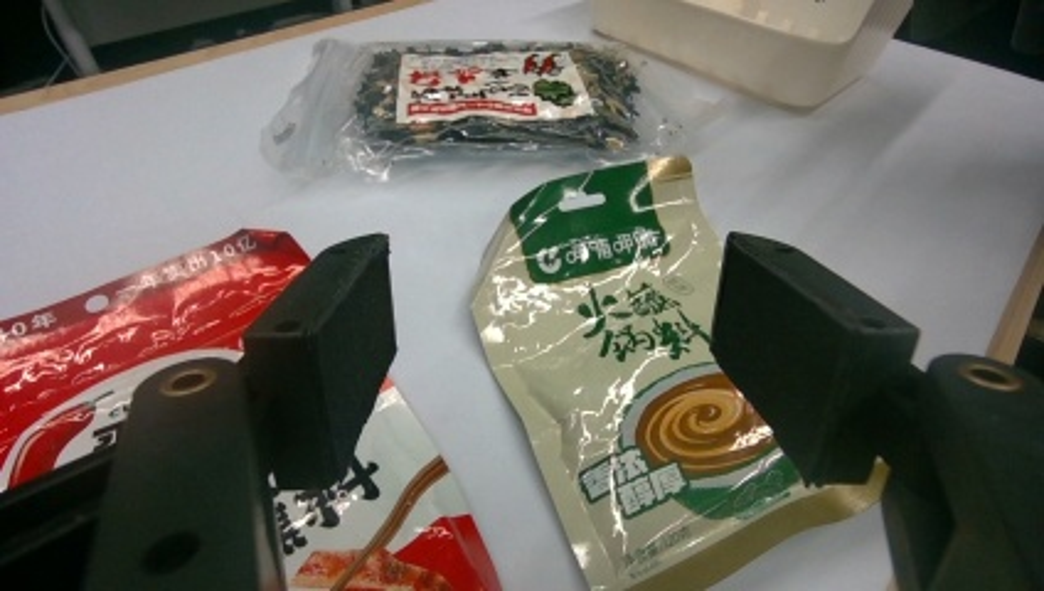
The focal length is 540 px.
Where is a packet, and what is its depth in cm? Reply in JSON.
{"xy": [680, 493], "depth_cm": 17.4}
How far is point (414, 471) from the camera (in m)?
0.180
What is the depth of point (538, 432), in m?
0.199
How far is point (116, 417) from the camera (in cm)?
18.5
